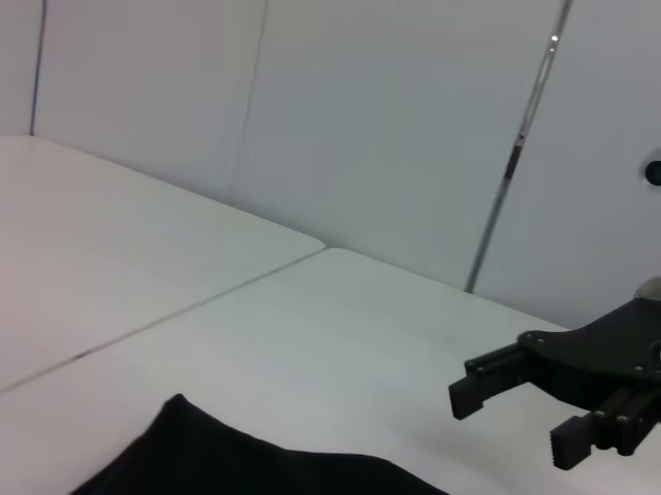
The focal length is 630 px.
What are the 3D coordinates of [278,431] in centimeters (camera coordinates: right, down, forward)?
(-3.1, 12.4, 43.4)

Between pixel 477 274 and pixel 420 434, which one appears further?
pixel 477 274

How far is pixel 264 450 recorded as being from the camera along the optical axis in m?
0.40

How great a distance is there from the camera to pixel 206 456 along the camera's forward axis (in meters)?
0.39

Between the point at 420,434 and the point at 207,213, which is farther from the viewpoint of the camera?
the point at 207,213

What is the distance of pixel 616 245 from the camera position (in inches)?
29.06

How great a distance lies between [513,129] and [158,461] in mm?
566

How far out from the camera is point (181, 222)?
2.615ft

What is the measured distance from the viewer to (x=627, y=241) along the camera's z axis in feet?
2.40

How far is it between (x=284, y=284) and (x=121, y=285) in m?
0.18

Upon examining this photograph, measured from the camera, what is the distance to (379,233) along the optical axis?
84.4 cm

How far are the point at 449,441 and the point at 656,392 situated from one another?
0.592 ft

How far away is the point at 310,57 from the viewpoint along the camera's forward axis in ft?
2.73

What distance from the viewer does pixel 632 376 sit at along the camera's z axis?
0.33 meters

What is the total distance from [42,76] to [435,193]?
2.152ft

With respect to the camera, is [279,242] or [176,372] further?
[279,242]

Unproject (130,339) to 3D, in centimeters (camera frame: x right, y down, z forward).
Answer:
(-15.3, 7.1, 50.2)

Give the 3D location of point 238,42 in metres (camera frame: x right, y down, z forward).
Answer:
(-0.117, -0.288, 0.871)

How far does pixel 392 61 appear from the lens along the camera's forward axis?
79.1 centimetres

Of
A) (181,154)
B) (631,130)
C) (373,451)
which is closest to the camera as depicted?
(373,451)

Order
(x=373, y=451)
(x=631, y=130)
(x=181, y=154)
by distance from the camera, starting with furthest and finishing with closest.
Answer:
(x=181, y=154), (x=631, y=130), (x=373, y=451)

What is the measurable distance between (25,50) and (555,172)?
79.4 centimetres

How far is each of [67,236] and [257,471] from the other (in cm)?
39.6
